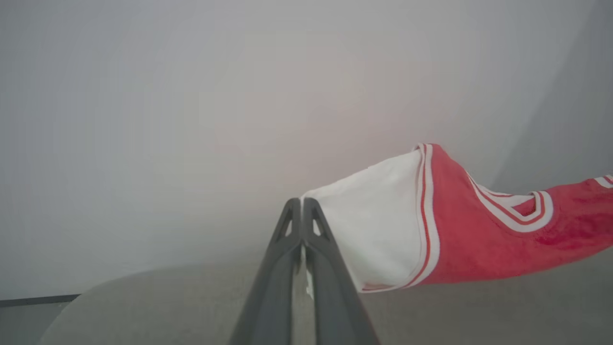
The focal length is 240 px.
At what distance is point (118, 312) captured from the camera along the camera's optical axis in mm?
279

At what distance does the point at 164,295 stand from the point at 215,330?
9.1 centimetres

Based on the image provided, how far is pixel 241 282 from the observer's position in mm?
313

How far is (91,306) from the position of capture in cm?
28.7

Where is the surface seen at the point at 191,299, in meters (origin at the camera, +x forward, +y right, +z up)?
(0.293, -0.145, -0.170)

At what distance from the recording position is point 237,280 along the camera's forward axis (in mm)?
317

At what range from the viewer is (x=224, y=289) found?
30.4cm

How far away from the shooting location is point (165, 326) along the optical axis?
0.863 feet

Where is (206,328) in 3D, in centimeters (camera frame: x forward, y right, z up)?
(26.1, -11.3, -18.6)

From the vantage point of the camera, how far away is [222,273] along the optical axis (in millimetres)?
325

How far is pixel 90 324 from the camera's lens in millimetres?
266

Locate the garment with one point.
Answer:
(479,230)
